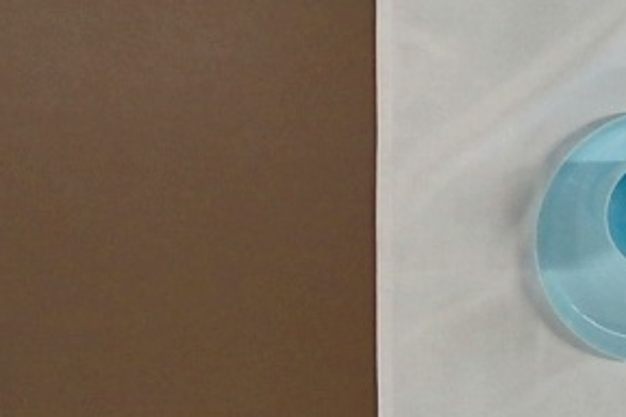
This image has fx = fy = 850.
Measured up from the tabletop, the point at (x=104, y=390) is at 0 mm.
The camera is 610 mm above the tabletop.
